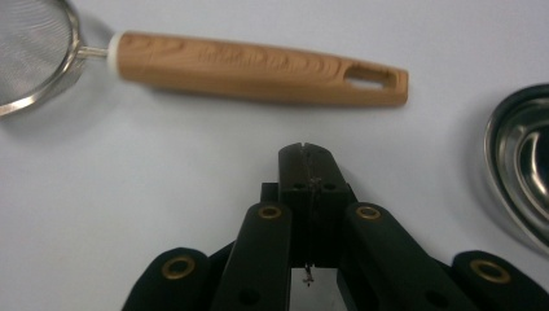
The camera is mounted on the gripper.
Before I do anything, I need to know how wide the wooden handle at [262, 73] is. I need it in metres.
Approx. 0.023 metres.
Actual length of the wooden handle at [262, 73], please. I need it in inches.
Approx. 4.8 inches.
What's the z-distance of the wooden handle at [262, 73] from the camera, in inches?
Approx. 4.6 inches.
